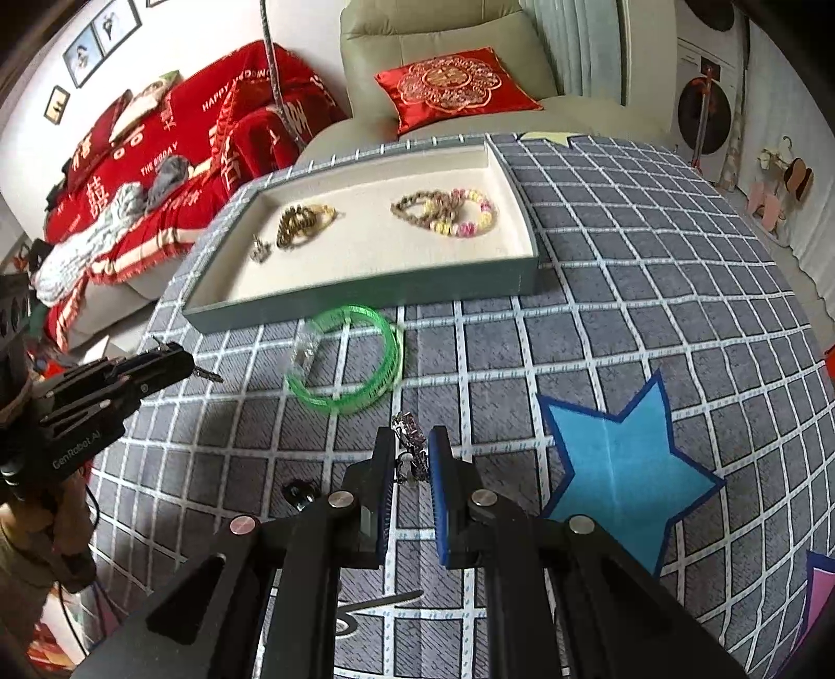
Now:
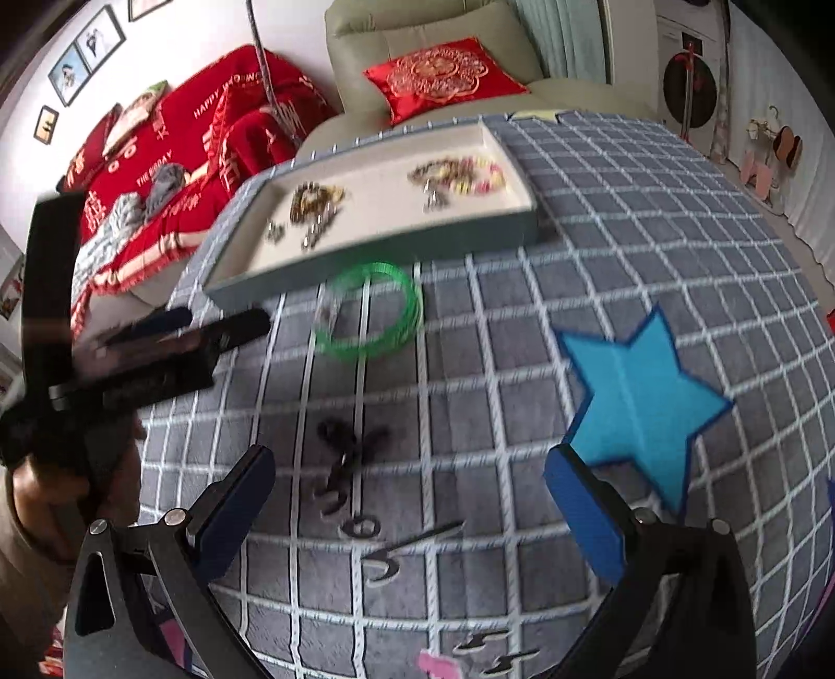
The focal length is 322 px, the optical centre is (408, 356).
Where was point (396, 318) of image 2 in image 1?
[373, 370]
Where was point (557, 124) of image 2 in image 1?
[568, 148]
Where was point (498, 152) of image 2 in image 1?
[502, 178]
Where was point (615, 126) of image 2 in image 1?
[629, 154]
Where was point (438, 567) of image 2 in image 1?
[395, 630]
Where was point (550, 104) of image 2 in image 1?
[563, 122]
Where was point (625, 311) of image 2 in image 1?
[622, 380]
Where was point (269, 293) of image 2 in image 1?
[247, 323]
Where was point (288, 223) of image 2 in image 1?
[274, 243]
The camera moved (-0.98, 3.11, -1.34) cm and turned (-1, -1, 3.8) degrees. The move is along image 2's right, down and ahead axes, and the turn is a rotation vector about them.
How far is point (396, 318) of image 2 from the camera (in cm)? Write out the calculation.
Same point in image 1: (373, 370)
Lens distortion: small
Without the rotation = (373, 370) rotated by (1, 1, -3.8) degrees = (380, 366)
Parallax in y = 366 − 318 = 48 px
Pixels from centre = 366 − 356 = 10 px
Depth = (focal length × move down − pixels from centre × move ahead) ÷ parallax = (322 × 3.11 − 10 × (-1.34)) ÷ 48 = (1001.42 − (-13.4)) ÷ 48 = 1014.82 ÷ 48 = 21.1 cm
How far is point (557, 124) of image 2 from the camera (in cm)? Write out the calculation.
Same point in image 1: (568, 148)
Lens distortion: too large to triangulate
Depth ≈ 32.9 cm
